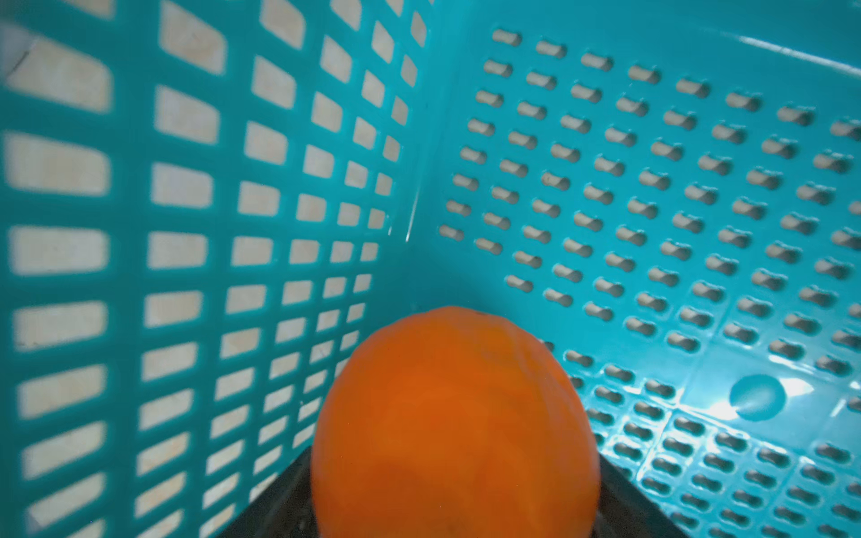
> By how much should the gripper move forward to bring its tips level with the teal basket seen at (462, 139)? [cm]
~5.0cm
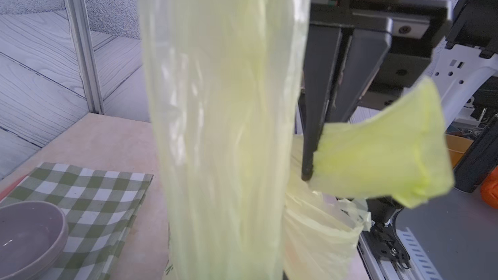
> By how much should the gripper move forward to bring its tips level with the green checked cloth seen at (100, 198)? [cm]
~26.2cm
